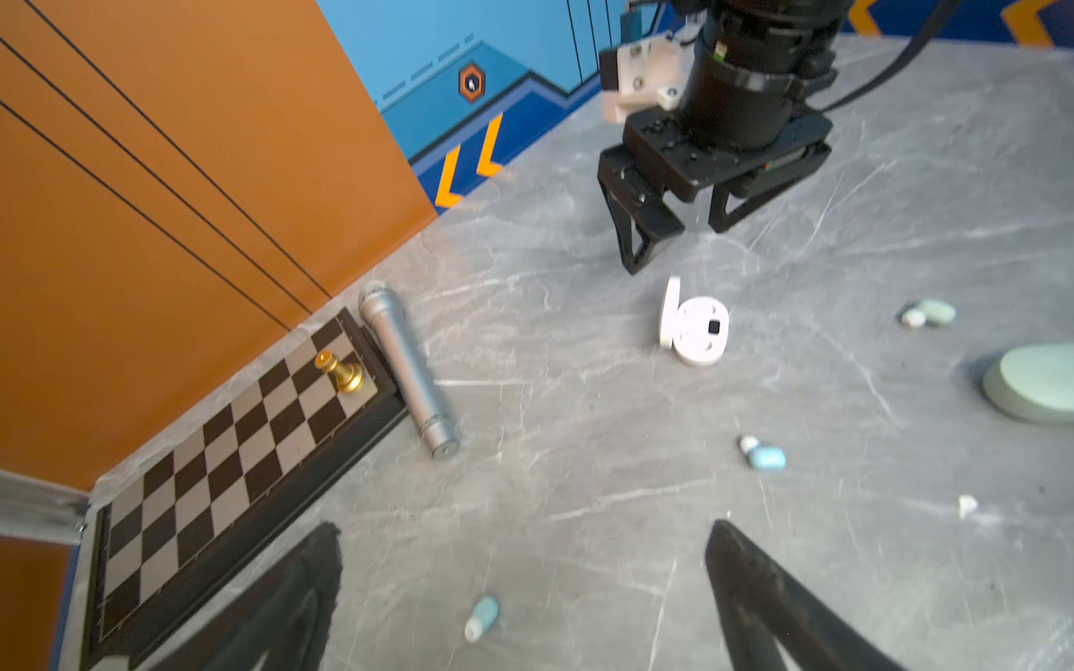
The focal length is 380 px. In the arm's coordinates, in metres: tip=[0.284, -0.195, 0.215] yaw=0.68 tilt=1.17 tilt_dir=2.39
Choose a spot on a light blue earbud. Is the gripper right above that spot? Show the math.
Light blue earbud: at (765, 457)
Going straight down, the gripper lands at: (614, 612)
Gap right in the image ≈ 0.115 m
Gap up in the image ≈ 0.075 m
Image right, in the arm's axes = (cos(yaw), sin(yaw)) = (cos(0.68), sin(0.68)) = (0.778, 0.629)
Image up, in the arm's axes = (-sin(yaw), cos(yaw)) = (-0.629, 0.778)
Move = gap right × image right + gap up × image up = 0.115 × (0.778, 0.629) + 0.075 × (-0.629, 0.778) = (0.042, 0.131) m
New position = tip + move = (0.284, -0.195) + (0.042, 0.131) = (0.326, -0.064) m
Length of the move = √(0.042² + 0.131²) = 0.138 m
Lined up (within 0.02 m)? 0.138 ≥ 0.02, so no
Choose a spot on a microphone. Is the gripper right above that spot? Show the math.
Microphone: at (407, 372)
Going straight down, the gripper lands at: (614, 612)
Gap right in the image ≈ -0.170 m
Gap up in the image ≈ 0.187 m
Image right, in the arm's axes = (cos(yaw), sin(yaw)) = (cos(0.68), sin(0.68)) = (0.778, 0.629)
Image up, in the arm's axes = (-sin(yaw), cos(yaw)) = (-0.629, 0.778)
Move = gap right × image right + gap up × image up = -0.170 × (0.778, 0.629) + 0.187 × (-0.629, 0.778) = (-0.250, 0.039) m
New position = tip + move = (0.284, -0.195) + (-0.250, 0.039) = (0.034, -0.156) m
Length of the move = √((-0.250)² + 0.039²) = 0.253 m
Lined up (within 0.02 m)? 0.253 ≥ 0.02, so no
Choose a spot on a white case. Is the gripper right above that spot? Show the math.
White case: at (697, 340)
Going straight down, the gripper lands at: (614, 612)
Gap right in the image ≈ 0.096 m
Gap up in the image ≈ 0.163 m
Image right, in the arm's axes = (cos(yaw), sin(yaw)) = (cos(0.68), sin(0.68)) = (0.778, 0.629)
Image up, in the arm's axes = (-sin(yaw), cos(yaw)) = (-0.629, 0.778)
Move = gap right × image right + gap up × image up = 0.096 × (0.778, 0.629) + 0.163 × (-0.629, 0.778) = (-0.028, 0.187) m
New position = tip + move = (0.284, -0.195) + (-0.028, 0.187) = (0.256, -0.008) m
Length of the move = √((-0.028)² + 0.187²) = 0.189 m
Lined up (within 0.02 m)? 0.189 ≥ 0.02, so no
